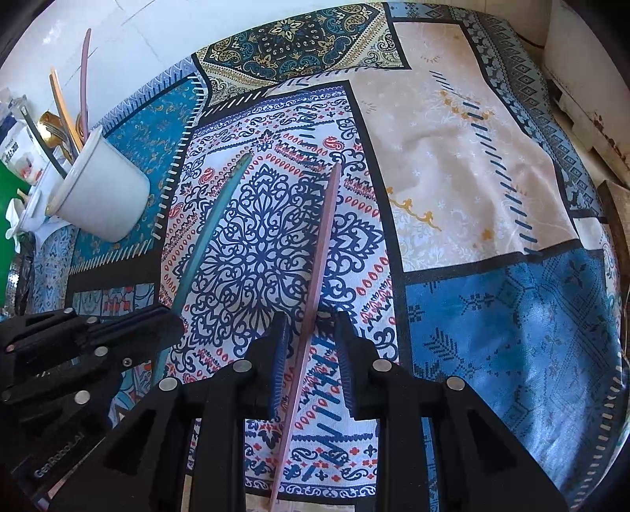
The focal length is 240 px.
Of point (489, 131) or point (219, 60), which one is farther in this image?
point (219, 60)

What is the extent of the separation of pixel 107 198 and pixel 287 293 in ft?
0.608

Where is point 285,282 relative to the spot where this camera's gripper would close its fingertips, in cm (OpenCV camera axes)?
(-1.4, -2.4, 1.0)

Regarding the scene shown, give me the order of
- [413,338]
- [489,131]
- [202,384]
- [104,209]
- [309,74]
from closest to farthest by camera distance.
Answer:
[202,384], [413,338], [489,131], [104,209], [309,74]

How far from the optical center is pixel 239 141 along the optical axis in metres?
0.194

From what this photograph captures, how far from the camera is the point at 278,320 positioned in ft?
0.366

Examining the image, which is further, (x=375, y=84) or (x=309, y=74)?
(x=309, y=74)

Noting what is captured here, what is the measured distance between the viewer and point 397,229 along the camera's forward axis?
13.3 centimetres

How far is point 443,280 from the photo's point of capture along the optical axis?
0.393ft

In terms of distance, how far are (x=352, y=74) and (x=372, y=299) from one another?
215 millimetres

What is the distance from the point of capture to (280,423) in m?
0.116

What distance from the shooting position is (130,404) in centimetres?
13.9

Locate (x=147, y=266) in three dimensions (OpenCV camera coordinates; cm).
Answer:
(-13.8, 0.5, 17.5)

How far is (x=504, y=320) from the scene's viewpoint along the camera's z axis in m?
0.101

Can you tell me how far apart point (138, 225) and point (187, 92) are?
20.4cm

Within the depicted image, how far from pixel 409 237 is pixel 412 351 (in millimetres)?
63

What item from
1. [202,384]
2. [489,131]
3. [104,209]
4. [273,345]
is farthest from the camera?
[104,209]

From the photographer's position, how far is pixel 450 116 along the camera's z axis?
15.1 centimetres

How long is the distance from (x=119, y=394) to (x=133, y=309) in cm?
8.5

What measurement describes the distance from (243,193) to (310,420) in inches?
6.23

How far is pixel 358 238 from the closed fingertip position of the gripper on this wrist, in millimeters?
56

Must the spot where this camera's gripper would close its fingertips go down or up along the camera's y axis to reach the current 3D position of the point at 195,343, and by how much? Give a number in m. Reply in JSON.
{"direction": "down", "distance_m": 0.019}

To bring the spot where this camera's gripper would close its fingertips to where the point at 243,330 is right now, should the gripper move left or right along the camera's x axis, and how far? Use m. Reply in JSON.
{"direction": "left", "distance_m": 0.039}

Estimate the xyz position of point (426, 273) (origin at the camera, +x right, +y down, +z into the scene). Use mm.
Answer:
(65, 7, 123)

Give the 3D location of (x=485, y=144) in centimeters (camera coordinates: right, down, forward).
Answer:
(14.1, -9.2, 13.8)

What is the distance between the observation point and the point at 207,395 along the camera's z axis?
0.210ft

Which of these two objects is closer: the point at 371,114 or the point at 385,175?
the point at 385,175
